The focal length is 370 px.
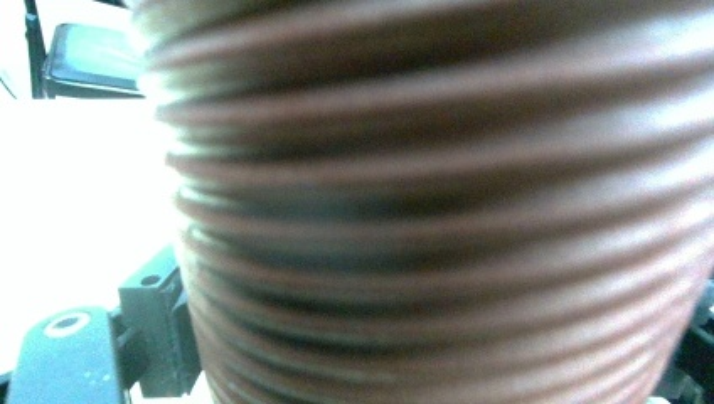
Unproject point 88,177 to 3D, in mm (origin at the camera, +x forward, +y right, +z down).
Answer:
(340, -252, -23)

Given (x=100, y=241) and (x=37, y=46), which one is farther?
(x=37, y=46)

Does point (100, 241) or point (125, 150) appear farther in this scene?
point (125, 150)

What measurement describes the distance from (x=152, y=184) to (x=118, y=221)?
0.200ft

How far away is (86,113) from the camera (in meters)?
0.41

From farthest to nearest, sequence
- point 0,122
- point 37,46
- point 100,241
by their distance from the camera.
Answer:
point 37,46
point 0,122
point 100,241

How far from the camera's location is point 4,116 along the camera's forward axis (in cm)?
36.1

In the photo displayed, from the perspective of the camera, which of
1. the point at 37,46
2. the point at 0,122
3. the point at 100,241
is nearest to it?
the point at 100,241

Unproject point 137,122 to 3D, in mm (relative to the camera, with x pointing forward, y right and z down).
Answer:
(438, -265, -97)

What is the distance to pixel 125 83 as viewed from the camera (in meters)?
0.96

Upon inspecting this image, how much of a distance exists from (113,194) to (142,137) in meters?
0.11

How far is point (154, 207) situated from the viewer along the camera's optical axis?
1.120 feet

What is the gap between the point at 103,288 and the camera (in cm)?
26.3

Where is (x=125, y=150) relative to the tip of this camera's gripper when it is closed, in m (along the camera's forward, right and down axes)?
(0.275, -0.257, -0.063)

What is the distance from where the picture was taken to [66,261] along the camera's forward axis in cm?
26.9

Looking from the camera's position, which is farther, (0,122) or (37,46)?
(37,46)

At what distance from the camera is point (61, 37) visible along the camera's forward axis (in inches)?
40.01

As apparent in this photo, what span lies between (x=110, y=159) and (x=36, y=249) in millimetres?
131

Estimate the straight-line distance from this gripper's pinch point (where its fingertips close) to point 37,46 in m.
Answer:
1.18

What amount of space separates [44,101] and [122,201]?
0.607ft

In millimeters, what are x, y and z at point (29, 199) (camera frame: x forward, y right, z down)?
(298, -270, -2)

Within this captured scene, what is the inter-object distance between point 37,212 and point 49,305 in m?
0.09

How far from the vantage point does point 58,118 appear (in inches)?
15.27

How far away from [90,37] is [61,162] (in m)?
0.99

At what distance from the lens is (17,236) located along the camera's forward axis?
10.64 inches
